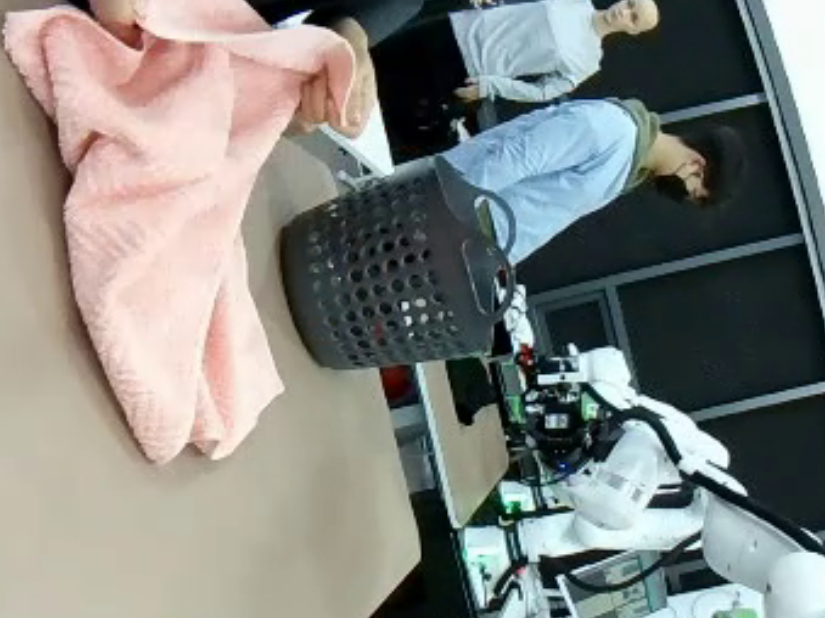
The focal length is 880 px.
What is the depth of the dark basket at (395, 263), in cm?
97.5
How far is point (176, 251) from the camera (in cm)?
61.0
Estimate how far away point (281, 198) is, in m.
1.003
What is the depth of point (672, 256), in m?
4.957
